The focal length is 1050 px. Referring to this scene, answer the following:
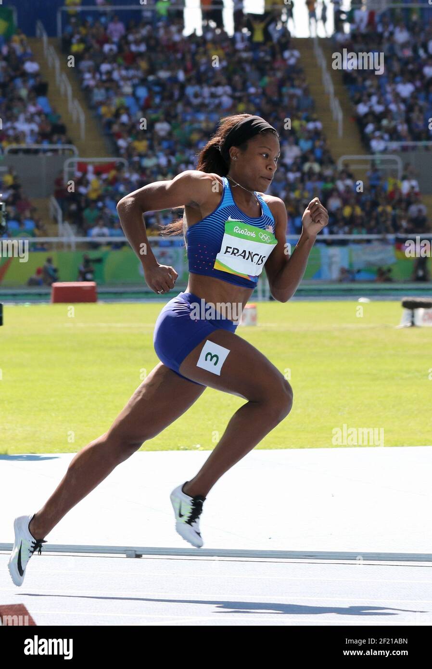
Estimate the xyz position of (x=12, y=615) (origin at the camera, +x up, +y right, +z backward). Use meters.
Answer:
(-1.07, -0.77, -4.00)

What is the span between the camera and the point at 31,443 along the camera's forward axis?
925 cm

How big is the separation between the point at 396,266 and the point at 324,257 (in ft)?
8.15

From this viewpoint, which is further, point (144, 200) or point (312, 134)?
point (312, 134)

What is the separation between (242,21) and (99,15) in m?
5.67

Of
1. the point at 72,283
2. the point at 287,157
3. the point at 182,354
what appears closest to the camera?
the point at 182,354

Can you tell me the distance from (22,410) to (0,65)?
3004cm

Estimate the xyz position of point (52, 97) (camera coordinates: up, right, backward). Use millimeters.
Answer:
(8924, -6152, -39625)

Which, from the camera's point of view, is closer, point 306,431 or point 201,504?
point 201,504

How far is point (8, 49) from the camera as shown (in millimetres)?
39594

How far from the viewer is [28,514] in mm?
4672

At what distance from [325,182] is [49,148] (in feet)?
32.2

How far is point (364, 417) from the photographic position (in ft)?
35.7

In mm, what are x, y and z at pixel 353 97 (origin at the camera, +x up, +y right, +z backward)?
(9279, 5409, -41281)

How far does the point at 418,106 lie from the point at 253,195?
3616cm

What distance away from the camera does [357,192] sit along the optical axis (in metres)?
36.7

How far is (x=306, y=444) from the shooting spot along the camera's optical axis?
30.3 feet

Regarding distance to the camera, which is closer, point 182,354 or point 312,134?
point 182,354

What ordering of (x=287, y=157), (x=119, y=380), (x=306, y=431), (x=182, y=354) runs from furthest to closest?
(x=287, y=157), (x=119, y=380), (x=306, y=431), (x=182, y=354)

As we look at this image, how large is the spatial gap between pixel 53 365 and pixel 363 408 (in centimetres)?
614

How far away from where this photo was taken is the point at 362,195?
36781 millimetres

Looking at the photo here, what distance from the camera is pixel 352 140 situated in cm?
4062

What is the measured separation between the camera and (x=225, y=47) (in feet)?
134
